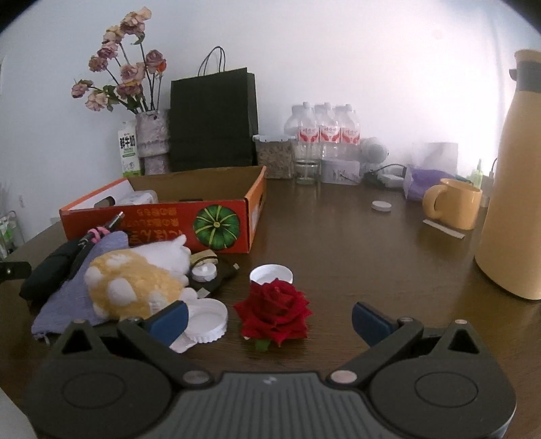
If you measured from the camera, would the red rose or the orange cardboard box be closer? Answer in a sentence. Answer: Measured from the camera, the closer of the red rose and the orange cardboard box is the red rose.
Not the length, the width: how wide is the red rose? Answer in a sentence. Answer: A gripper closing on the red rose needs an opening of about 5.7cm.
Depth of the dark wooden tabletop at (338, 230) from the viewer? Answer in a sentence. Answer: The depth of the dark wooden tabletop is 37.9cm.
